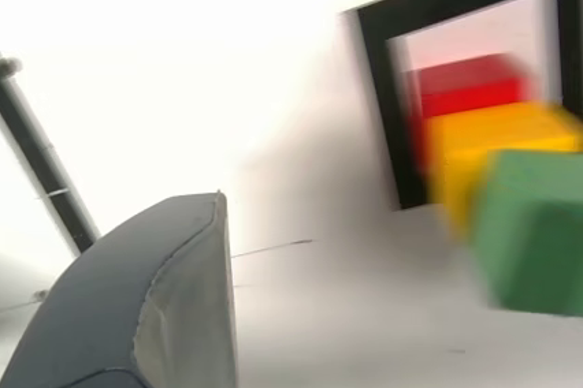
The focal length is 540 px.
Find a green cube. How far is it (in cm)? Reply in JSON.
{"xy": [567, 234], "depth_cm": 15.4}
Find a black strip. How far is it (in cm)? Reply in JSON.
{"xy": [7, 104], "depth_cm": 28.5}
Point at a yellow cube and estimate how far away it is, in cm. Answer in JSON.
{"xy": [465, 138], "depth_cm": 19.7}
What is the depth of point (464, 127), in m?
0.20
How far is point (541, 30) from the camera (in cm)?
23.1
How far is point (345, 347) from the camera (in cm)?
34.1
